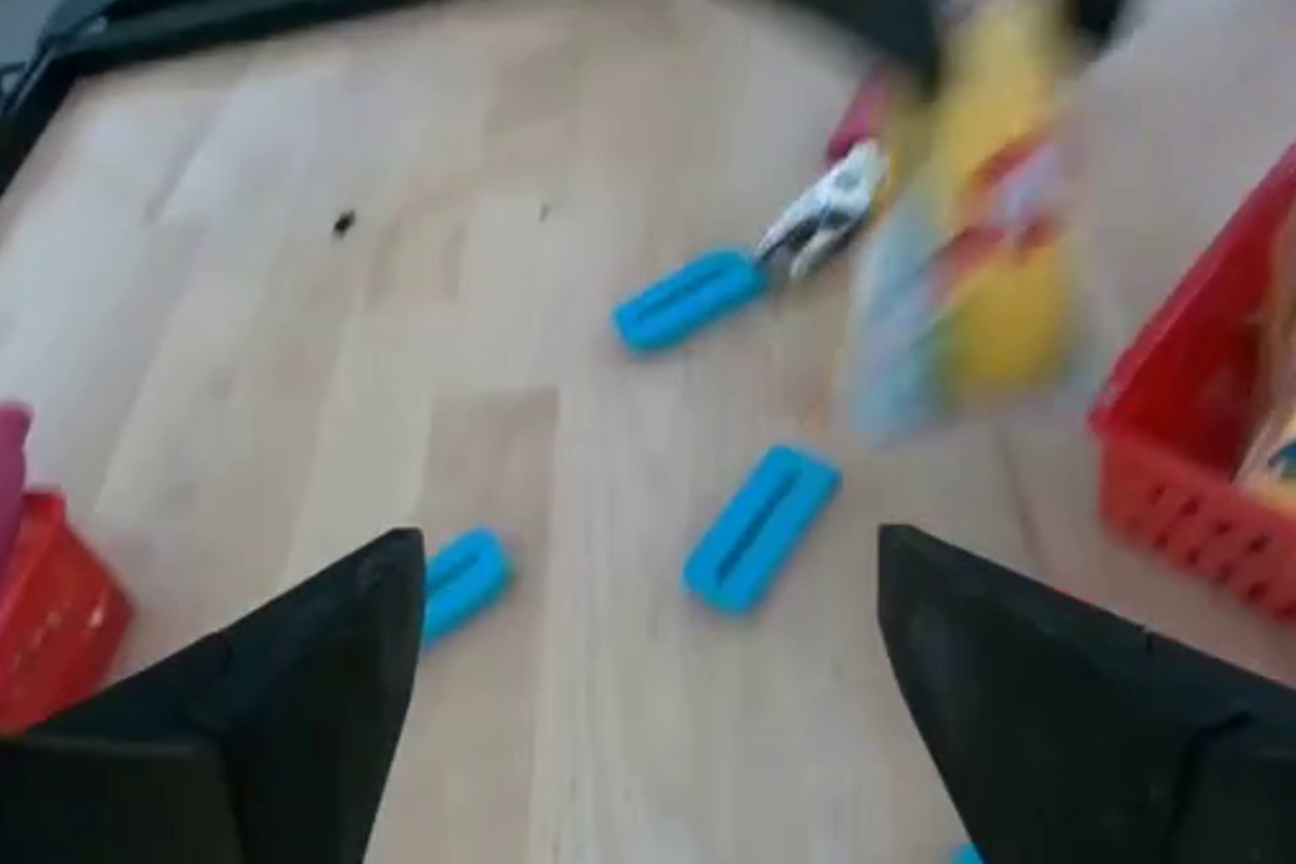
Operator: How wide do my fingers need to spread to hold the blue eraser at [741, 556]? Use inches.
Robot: About 0.8 in
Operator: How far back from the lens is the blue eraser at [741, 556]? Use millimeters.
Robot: About 237 mm
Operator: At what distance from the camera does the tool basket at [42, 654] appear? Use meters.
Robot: About 0.248 m
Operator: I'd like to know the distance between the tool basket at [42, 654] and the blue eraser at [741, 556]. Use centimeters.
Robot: About 21.0 cm
